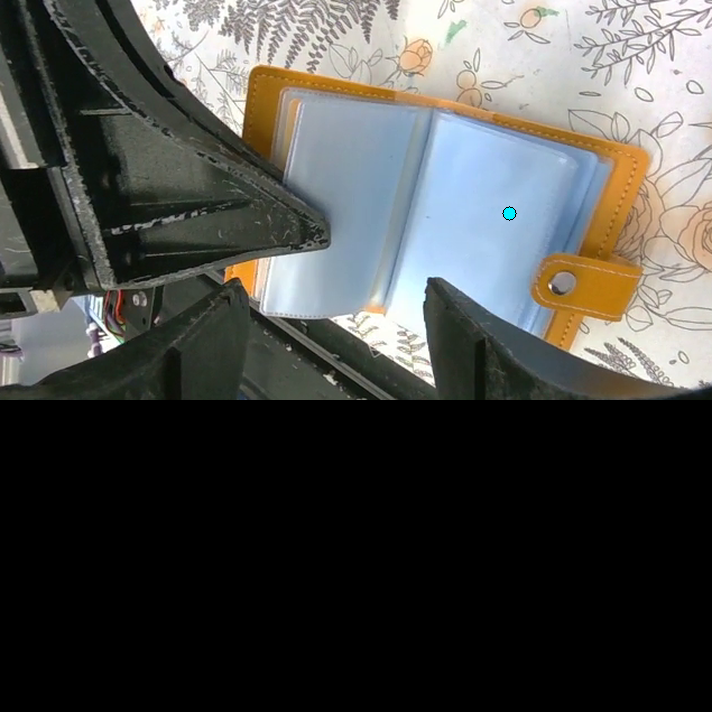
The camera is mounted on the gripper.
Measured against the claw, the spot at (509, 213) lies right.
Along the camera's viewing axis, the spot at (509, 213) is 17.5 centimeters out.
